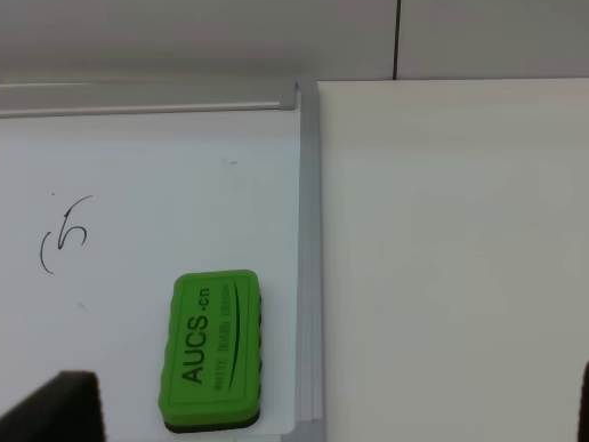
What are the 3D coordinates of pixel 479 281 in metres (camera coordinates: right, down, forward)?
(0.130, 0.042, 0.484)

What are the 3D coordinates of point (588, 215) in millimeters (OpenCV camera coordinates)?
(223, -4, 523)

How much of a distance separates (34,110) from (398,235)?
361mm

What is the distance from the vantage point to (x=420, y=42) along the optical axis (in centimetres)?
66.0

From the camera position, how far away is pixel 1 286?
503 millimetres

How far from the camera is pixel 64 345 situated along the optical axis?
46.4 centimetres

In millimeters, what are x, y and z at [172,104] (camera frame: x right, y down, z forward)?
(-112, -107, 649)

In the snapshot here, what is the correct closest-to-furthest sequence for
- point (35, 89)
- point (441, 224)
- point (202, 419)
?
point (202, 419), point (441, 224), point (35, 89)

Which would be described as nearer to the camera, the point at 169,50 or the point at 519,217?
the point at 519,217

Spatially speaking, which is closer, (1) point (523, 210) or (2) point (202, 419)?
(2) point (202, 419)

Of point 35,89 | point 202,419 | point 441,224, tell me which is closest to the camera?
point 202,419

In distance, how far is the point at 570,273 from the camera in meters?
0.48

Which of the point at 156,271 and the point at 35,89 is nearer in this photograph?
the point at 156,271

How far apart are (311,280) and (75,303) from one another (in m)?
0.16

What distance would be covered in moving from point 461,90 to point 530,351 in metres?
0.29

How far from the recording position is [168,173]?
0.58 m

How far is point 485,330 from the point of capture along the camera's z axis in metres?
0.46

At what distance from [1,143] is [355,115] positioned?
12.18 inches

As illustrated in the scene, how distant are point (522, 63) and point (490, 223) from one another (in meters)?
0.23

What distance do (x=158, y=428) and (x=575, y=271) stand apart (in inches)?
11.84

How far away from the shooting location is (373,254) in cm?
50.7

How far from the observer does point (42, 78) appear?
0.71 meters

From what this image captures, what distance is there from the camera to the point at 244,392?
400 mm
